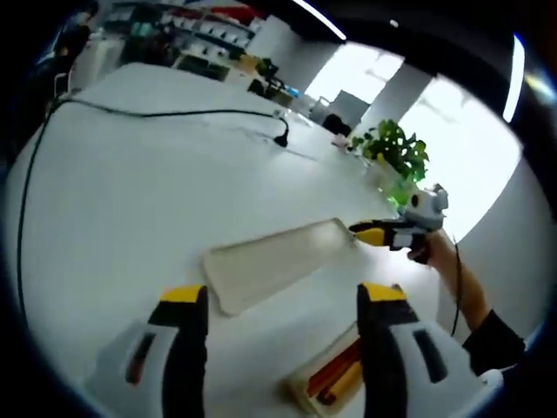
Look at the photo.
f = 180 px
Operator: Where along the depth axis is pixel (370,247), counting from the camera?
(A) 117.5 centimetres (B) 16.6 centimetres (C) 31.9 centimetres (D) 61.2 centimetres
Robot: (C) 31.9 centimetres
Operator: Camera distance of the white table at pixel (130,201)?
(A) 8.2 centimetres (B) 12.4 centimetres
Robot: (B) 12.4 centimetres
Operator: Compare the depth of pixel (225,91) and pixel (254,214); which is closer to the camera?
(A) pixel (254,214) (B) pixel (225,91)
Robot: (A) pixel (254,214)
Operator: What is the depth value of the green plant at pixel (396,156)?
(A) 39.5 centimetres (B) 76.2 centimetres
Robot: (B) 76.2 centimetres
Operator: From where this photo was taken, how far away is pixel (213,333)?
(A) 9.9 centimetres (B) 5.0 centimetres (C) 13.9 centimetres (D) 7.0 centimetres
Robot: (A) 9.9 centimetres
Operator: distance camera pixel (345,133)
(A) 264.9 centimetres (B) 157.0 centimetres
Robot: (B) 157.0 centimetres
